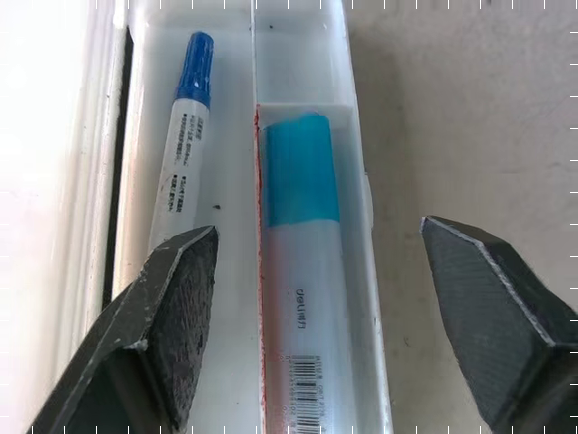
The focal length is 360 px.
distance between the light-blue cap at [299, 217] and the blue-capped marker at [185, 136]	0.052 meters.
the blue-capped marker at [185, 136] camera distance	0.128 meters.
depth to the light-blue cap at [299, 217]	0.112 meters.
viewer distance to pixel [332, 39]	0.158 meters.
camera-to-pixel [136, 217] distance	0.121 meters.
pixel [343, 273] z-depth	0.112 meters.
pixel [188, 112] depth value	0.129 meters.
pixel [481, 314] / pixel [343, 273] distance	0.046 meters.
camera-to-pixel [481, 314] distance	0.073 meters.
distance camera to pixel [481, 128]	0.152 meters.
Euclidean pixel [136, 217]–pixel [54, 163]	0.034 meters.
